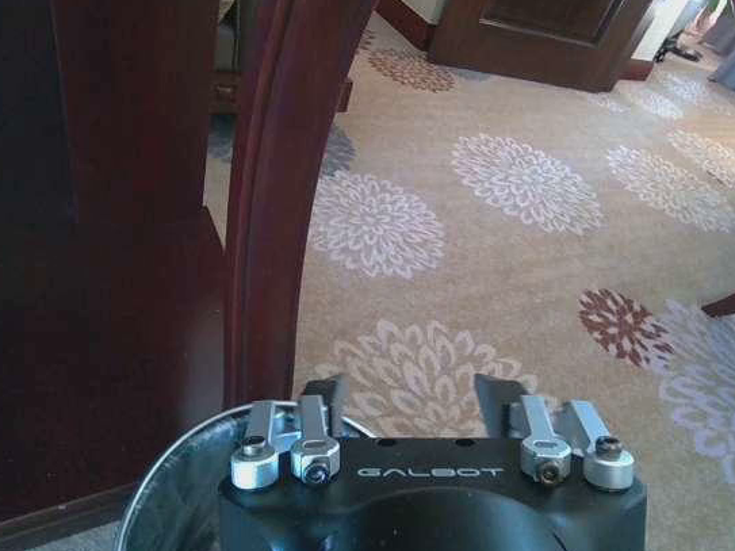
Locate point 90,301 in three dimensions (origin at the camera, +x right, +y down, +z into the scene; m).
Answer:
(-0.360, 0.033, 0.700)

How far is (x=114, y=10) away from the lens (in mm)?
618

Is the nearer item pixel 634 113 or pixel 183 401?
pixel 183 401

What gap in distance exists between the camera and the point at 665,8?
2167 millimetres

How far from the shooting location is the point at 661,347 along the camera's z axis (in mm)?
1047

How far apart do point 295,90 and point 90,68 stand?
407mm

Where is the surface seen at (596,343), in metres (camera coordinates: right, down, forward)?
(0.443, 0.131, 1.007)

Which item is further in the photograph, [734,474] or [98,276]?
[734,474]

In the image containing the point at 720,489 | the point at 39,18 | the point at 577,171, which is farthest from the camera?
the point at 577,171

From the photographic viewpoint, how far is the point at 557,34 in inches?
74.36

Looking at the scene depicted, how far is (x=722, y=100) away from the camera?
8.299 ft

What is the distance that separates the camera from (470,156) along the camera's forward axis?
1417 mm

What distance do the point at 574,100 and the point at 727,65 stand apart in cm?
146.0

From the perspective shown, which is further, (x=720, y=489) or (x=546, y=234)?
(x=546, y=234)

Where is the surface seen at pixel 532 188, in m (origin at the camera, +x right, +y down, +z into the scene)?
(0.435, -0.228, 1.374)

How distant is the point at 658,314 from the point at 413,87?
0.991 m

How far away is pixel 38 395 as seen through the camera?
0.600 m

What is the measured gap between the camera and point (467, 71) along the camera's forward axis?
1883 mm

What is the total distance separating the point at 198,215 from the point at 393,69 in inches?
43.00

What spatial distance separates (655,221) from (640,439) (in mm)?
791

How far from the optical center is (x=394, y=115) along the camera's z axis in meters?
1.472

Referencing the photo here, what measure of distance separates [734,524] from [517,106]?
4.496 feet

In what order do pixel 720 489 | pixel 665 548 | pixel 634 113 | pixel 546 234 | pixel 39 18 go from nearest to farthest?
pixel 39 18 → pixel 665 548 → pixel 720 489 → pixel 546 234 → pixel 634 113
